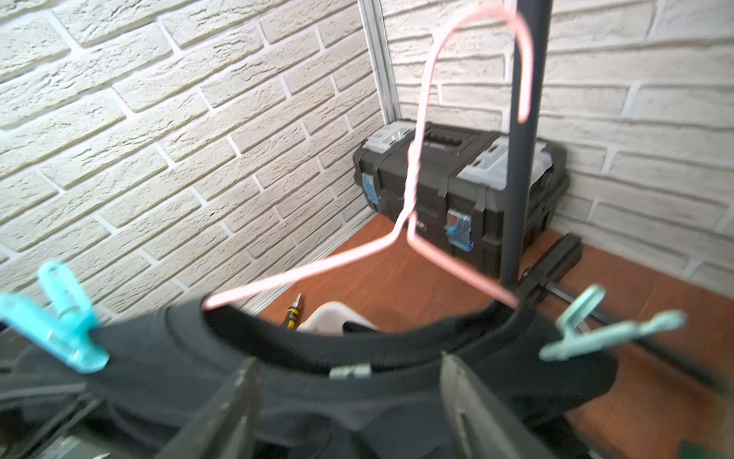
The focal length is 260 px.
### Quick one: lateral offset from the jaws to the black t-shirt near (177, 349)?
[a] left by 9.9 centimetres
[b] right by 9.9 centimetres
a

### Would moving the gripper 7.5 centimetres in its pointing direction leave it still before the black t-shirt near (177, 349)?
[a] Yes
[b] No
b

